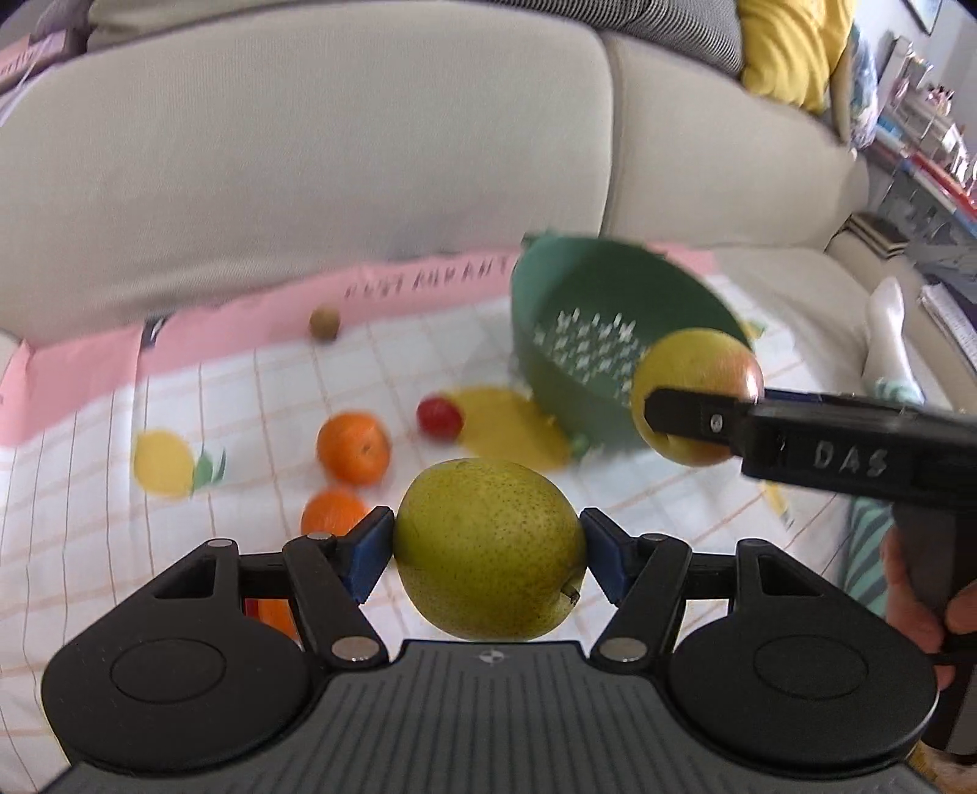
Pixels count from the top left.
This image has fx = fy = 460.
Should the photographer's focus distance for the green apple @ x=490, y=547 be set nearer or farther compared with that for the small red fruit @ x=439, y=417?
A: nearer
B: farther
A
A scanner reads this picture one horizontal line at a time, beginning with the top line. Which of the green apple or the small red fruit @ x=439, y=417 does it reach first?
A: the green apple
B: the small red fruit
B
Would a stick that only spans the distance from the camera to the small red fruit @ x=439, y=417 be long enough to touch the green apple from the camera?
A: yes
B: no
A
